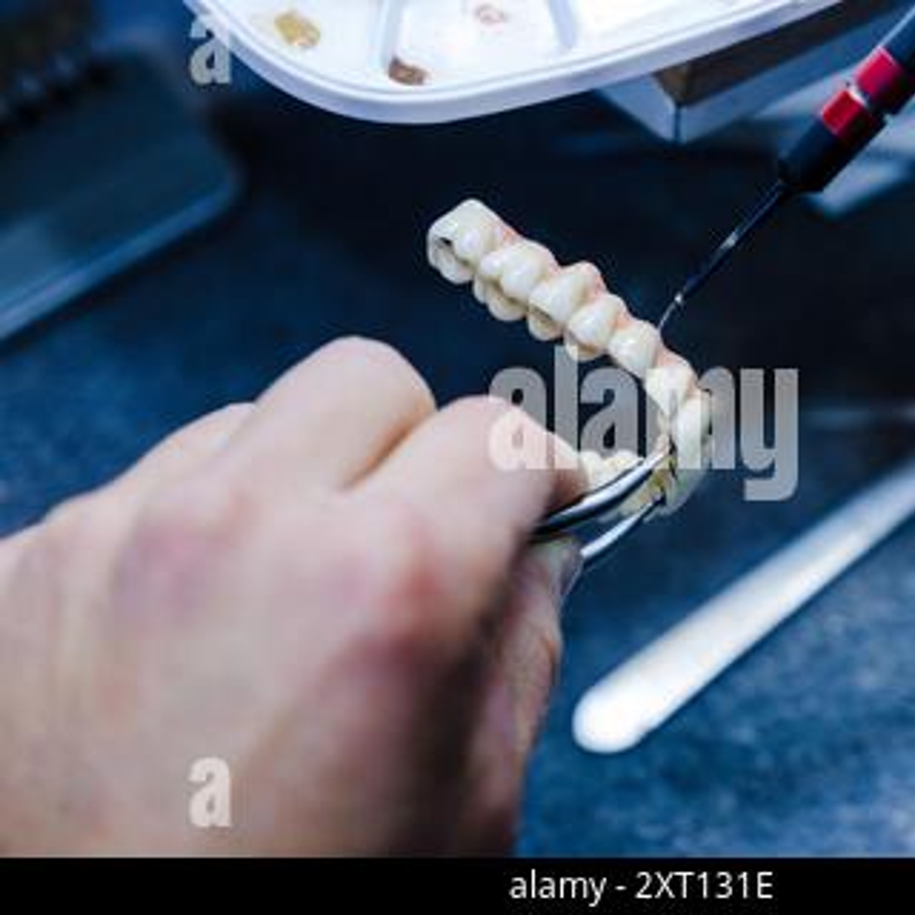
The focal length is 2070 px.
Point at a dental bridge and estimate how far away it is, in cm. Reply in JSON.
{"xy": [587, 338], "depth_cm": 32.2}
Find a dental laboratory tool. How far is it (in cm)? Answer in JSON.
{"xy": [813, 559], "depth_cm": 47.1}
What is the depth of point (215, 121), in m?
0.561
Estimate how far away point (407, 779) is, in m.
0.260
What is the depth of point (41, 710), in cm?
26.6
